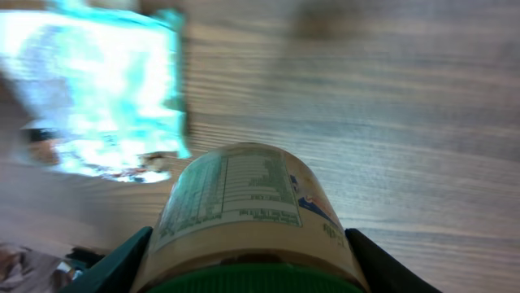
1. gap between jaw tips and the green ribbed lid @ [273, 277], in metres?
0.039 metres in a straight line.
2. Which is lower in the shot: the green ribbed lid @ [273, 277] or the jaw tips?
The green ribbed lid @ [273, 277] is lower in the shot.
